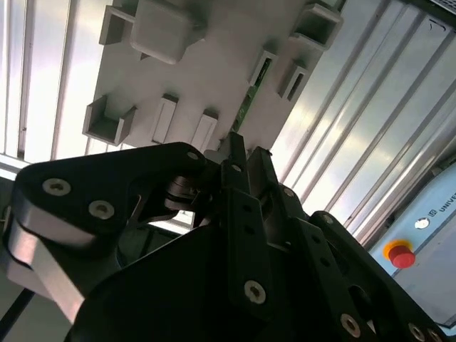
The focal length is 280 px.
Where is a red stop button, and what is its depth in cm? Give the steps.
Position in the image: (401, 256)
Edges: (392, 248), (410, 266)
Span in the image = √((410 - 392)² + (266 - 248)²) = 25 px
Real span ≈ 3.2 cm
Distance = focal length · real span / span in the image = 280 · 3.2 / 25 = 35.8 cm
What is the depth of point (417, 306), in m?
0.09
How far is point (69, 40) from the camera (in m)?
0.29
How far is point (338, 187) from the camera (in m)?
0.37
